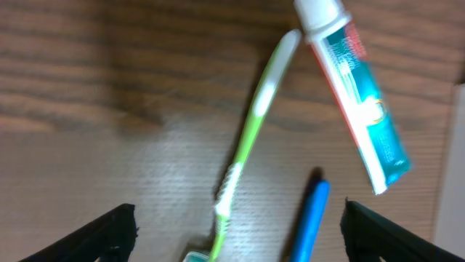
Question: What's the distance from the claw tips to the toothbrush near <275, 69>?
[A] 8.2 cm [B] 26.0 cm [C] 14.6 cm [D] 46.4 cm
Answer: [A] 8.2 cm

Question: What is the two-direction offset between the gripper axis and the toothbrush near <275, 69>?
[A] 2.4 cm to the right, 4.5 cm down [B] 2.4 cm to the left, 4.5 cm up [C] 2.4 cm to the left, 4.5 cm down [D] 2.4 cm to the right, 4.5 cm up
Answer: [D] 2.4 cm to the right, 4.5 cm up

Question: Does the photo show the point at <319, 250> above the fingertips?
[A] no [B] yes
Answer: [A] no

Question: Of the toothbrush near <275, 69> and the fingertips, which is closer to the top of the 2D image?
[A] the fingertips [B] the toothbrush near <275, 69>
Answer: [B] the toothbrush near <275, 69>

